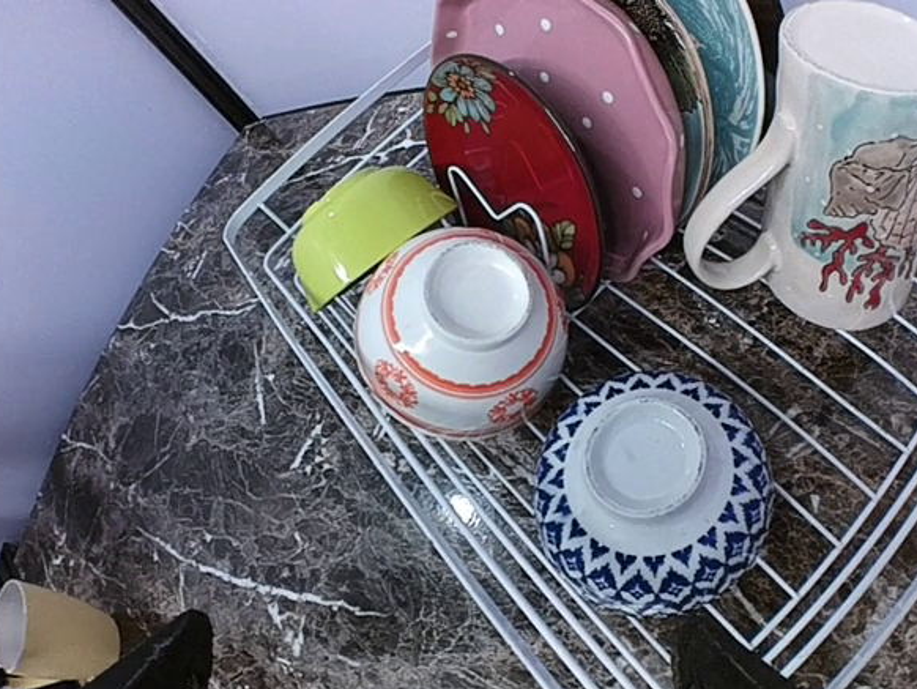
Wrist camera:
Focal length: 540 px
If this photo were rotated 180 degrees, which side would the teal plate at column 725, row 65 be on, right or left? Left
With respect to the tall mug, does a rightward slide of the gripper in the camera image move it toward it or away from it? Toward it
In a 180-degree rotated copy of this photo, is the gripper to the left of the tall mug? No
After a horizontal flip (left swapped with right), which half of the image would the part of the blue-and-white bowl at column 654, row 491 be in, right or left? Left
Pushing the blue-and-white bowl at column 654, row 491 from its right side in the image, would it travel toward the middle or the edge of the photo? The middle
